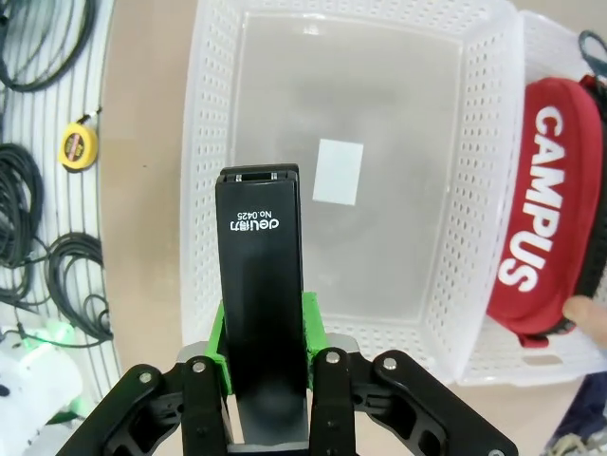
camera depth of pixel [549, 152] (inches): 8
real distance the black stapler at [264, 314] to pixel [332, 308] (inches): 8
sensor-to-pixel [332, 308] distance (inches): 12
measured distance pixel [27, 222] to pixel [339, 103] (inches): 20
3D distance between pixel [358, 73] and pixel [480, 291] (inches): 7
